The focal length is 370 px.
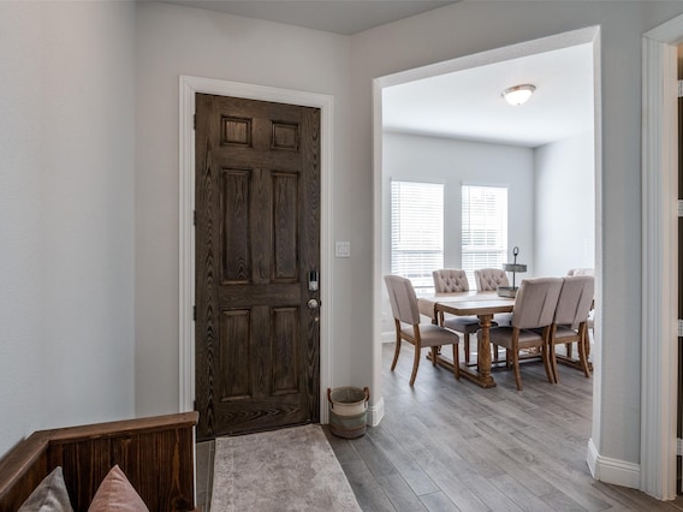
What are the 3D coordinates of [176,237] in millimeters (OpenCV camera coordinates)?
(-1073, -122, 2352)

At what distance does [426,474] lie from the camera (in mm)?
2108

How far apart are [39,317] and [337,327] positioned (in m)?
1.89

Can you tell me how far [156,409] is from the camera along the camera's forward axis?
2327 millimetres

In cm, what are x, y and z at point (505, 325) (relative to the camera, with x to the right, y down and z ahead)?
(172, 73, 390)

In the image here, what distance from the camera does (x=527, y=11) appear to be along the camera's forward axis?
220cm

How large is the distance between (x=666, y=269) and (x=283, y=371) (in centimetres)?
231

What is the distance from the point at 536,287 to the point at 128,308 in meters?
3.24

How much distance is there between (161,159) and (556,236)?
575cm

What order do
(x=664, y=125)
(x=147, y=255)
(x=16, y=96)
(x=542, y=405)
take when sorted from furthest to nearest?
1. (x=542, y=405)
2. (x=147, y=255)
3. (x=664, y=125)
4. (x=16, y=96)

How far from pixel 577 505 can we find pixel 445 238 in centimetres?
409

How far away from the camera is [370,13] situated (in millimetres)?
2495

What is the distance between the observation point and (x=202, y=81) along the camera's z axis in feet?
7.82

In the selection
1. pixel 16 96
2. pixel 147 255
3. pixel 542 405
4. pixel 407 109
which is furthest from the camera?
pixel 407 109

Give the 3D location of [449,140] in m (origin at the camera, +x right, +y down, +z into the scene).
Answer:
(1.63, -1.77, 5.61)

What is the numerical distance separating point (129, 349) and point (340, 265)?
4.85ft

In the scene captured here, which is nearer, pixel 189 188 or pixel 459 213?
pixel 189 188

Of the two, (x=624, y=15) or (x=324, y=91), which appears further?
(x=324, y=91)

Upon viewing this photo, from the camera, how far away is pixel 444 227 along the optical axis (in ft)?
18.4

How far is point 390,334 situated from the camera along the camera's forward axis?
517 cm

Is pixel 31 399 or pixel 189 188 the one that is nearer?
pixel 31 399

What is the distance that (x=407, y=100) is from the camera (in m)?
4.12

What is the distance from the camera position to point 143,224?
2288 mm
